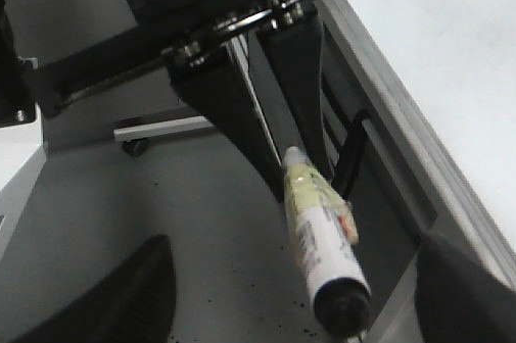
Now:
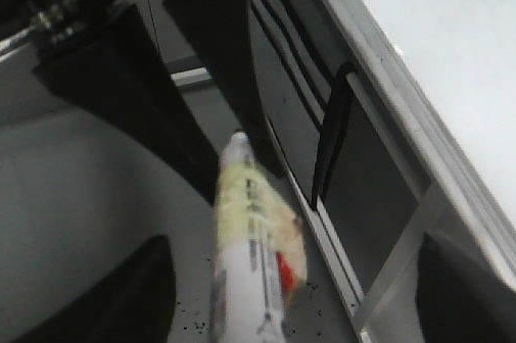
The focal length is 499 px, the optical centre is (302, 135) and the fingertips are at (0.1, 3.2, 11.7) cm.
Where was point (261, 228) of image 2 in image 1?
[326, 201]
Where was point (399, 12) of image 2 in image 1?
[415, 67]
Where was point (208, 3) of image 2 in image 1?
[292, 47]
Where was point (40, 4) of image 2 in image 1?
[186, 40]
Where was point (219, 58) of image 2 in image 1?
[296, 85]
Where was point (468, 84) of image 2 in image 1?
[473, 127]
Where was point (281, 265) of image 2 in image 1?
[342, 225]
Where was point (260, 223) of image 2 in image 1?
[325, 198]
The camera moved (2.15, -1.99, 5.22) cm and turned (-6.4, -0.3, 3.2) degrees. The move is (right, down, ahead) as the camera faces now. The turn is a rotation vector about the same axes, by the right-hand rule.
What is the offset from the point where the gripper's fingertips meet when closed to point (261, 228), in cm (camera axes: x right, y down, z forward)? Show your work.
Match in image 1: (326, 201)
Lens distortion: small
With the camera's turn undone = (326, 201) rotated by (6.4, 0.3, -3.2) degrees = (330, 143)
Parallax in y = 143 - 228 = -85 px
Pixels from centre = 143 - 135 = 8 px
Depth = (focal length × move down - pixels from centre × move ahead) / parallax = (499 × (-1.99) - 8 × 5.22) / (-85) = (-993.01 - 41.76) / (-85) = -1034.77 / (-85) = 12.2 cm
Right of the camera = (x - centre x) × depth / focal length = (261 - 302) × 12.2 / 499 = -1.0 cm
Down from the camera = (y - centre y) × depth / focal length = (228 - 135) × 12.2 / 499 = 2.3 cm
Offset = (right, down, depth) - fingertips = (-1.0, 2.3, 12.2) - (0.1, 3.2, 11.7) = (-1.1, -0.9, 0.5) cm
Between the fingers? maybe
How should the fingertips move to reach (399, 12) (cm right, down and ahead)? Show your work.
Match in image 1: (415, 67)
Lens distortion: small
With the camera's turn undone = (415, 67) rotated by (6.4, 0.3, -3.2) degrees = (415, 3)
Parallax in x = 415 - 399 = 16 px
Pixels from centre = 415 - 302 = 113 px
Depth = (focal length × move right - pixels from centre × move ahead) / parallax = (499 × 2.15 - 113 × 5.22) / 16 = (1072.85 - 589.86) / 16 = 482.99 / 16 = 30.2 cm
Right of the camera = (x - centre x) × depth / focal length = (399 - 302) × 30.2 / 499 = 5.9 cm
Down from the camera = (y - centre y) × depth / focal length = (12 - 135) × 30.2 / 499 = -7.4 cm
Offset = (right, down, depth) - fingertips = (5.9, -7.4, 30.2) - (0.1, 3.2, 11.7) = (5.8, -10.6, 18.5) cm
Between the fingers? no
